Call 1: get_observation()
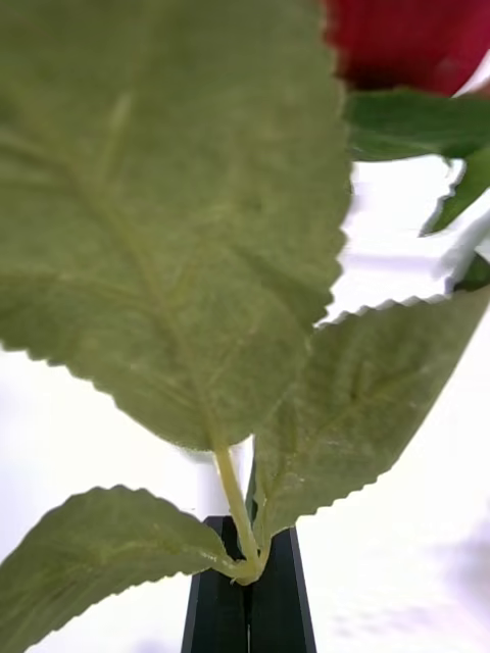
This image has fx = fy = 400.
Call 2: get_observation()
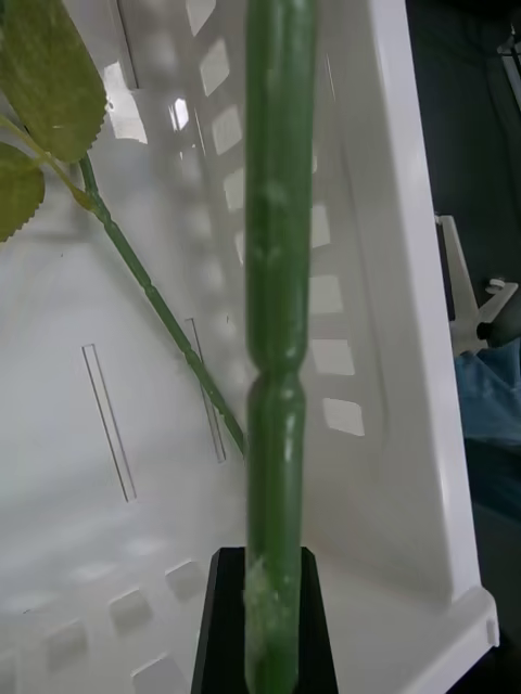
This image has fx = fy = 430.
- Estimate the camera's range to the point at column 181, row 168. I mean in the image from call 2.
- 7.8 inches
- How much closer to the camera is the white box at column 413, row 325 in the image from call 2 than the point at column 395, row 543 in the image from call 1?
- 9.1 inches
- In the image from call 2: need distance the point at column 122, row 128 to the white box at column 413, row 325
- 5.8 inches
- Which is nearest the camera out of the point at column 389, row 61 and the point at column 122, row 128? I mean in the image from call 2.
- the point at column 389, row 61
